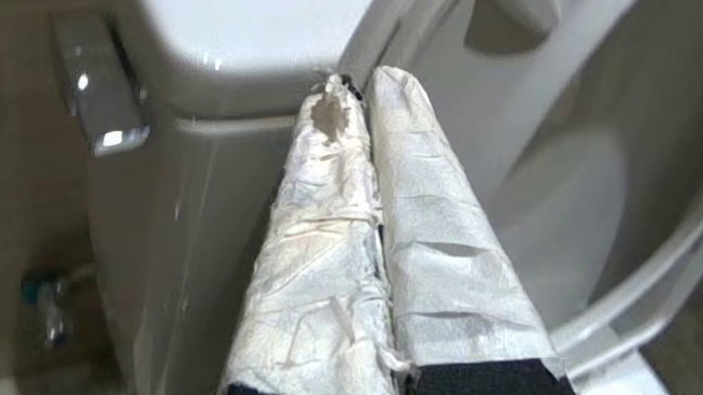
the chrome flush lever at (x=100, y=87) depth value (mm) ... 293
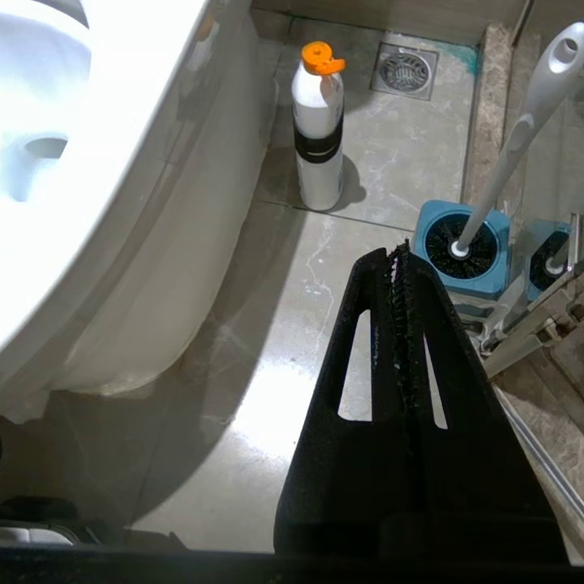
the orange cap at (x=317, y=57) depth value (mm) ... 511
